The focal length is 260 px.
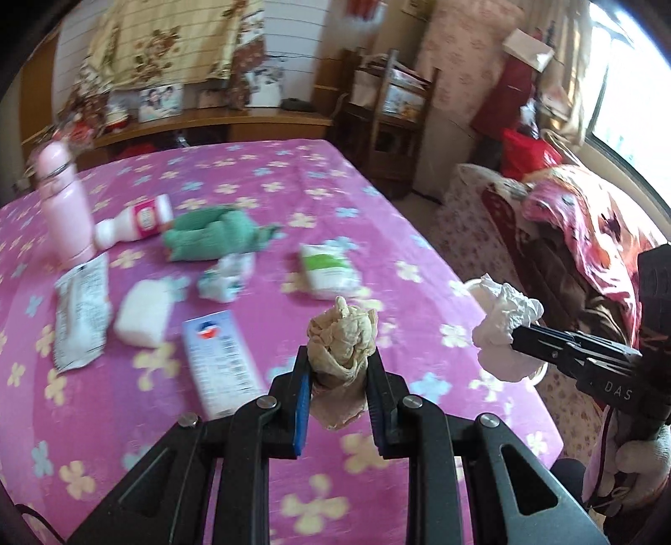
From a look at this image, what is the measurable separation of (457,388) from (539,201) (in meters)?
0.658

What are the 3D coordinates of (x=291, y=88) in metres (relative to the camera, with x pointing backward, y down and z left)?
(-1.225, -1.238, 0.268)

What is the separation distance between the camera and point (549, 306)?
539mm

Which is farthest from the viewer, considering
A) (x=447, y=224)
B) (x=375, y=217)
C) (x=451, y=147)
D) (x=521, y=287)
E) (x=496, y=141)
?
(x=451, y=147)

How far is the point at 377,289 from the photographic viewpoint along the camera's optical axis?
0.972ft

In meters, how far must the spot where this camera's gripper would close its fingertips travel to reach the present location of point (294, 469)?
0.103

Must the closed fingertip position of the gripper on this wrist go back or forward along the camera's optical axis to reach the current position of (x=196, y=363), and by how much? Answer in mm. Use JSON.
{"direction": "forward", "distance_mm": 42}

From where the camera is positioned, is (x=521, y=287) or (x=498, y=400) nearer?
(x=498, y=400)

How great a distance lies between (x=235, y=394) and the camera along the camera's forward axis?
0.164m

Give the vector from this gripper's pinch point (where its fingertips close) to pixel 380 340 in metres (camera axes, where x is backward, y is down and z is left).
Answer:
(-0.118, 0.017, -0.045)

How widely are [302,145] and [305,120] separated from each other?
0.751 metres

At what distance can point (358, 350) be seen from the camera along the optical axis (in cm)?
10.0

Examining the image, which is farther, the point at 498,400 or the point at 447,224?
the point at 447,224

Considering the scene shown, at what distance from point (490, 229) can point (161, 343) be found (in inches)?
36.30

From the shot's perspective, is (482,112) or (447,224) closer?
(447,224)

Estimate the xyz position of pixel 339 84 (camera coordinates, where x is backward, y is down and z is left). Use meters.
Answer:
(-1.287, -1.317, -0.032)

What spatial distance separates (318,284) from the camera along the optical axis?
259mm

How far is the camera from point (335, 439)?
0.175m

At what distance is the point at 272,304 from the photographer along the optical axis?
25.1cm

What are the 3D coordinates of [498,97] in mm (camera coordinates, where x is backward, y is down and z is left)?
(-931, -1084, -931)

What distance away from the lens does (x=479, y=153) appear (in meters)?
1.283

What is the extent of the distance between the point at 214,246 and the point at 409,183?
4.845ft

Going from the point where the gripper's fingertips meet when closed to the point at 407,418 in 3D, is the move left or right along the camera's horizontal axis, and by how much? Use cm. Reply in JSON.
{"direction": "right", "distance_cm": 2.3}

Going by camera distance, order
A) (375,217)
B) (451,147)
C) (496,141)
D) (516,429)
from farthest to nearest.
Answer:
(451,147) > (496,141) > (375,217) > (516,429)

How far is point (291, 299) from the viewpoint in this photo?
260 millimetres

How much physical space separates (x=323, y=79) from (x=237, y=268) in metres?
1.650

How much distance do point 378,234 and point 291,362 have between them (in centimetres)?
24.3
